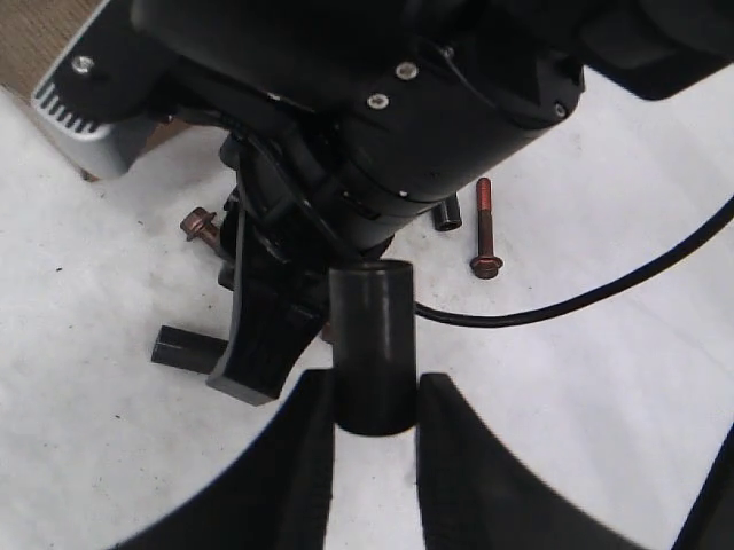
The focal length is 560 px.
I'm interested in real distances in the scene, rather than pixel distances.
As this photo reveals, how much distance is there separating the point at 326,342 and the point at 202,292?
0.070 metres

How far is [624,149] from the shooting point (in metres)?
0.466

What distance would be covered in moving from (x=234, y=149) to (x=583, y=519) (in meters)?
0.162

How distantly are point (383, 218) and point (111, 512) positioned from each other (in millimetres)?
181

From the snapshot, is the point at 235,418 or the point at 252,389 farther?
the point at 235,418

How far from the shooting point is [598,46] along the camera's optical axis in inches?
4.86

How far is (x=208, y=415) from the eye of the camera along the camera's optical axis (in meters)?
0.273

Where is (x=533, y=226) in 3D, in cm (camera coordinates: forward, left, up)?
(39.9, -11.6, 1.7)

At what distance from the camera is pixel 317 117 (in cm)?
16.5

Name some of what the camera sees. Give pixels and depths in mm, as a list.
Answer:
- sleeve (373, 331): 114 mm

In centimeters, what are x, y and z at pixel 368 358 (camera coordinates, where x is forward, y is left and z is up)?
(11.4, 0.0, -2.2)

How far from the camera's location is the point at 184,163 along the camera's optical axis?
31.2 centimetres

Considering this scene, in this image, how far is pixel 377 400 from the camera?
114mm

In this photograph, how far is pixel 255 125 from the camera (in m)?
0.168

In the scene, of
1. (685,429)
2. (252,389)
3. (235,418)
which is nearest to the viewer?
(252,389)

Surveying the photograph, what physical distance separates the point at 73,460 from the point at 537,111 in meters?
0.234

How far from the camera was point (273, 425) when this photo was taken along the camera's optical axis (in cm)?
9.1
